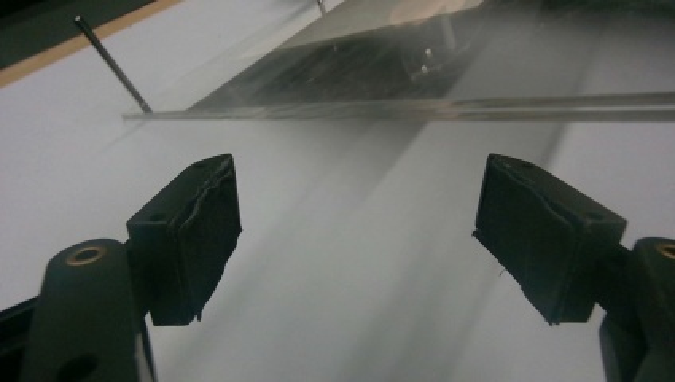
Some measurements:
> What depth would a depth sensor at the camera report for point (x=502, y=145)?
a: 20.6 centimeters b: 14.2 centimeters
a
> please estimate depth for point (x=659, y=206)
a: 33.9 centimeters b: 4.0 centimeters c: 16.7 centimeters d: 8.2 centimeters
c
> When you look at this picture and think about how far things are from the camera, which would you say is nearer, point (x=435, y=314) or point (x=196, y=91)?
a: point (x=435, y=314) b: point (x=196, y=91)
a
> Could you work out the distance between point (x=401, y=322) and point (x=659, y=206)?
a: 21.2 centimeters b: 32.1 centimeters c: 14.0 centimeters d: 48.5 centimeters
c
